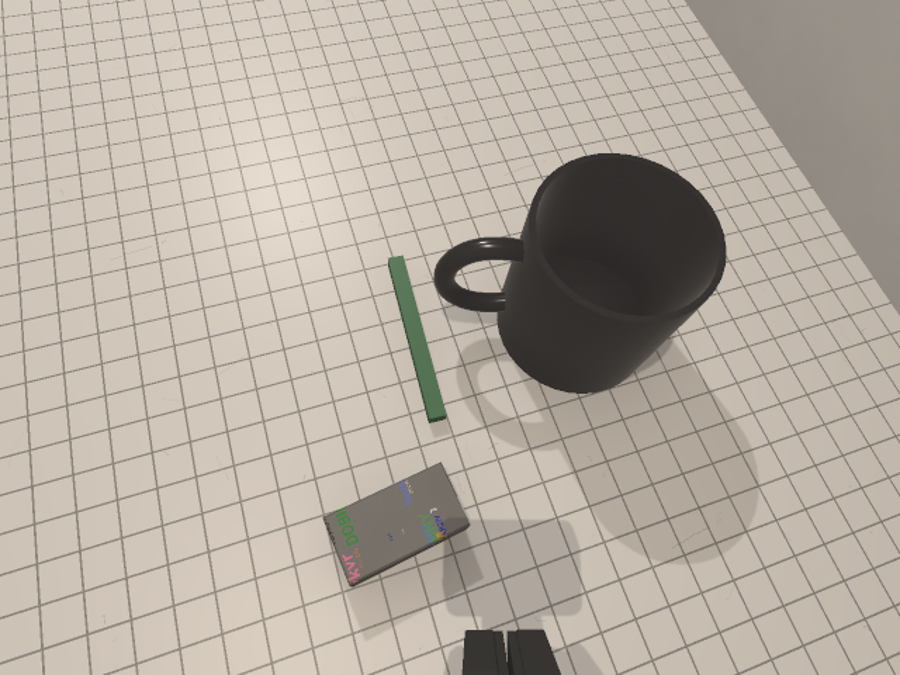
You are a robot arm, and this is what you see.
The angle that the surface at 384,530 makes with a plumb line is 90°.
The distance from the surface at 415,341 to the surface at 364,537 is 0.099 m.
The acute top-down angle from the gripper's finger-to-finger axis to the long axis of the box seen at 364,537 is 25°.
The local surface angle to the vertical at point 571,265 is 90°.
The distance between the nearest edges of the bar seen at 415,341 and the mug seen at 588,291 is 0.021 m.
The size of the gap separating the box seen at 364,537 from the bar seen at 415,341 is 0.024 m.
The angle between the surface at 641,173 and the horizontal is 90°.
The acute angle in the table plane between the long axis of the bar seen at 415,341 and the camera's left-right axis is 75°.
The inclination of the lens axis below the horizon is 65°.
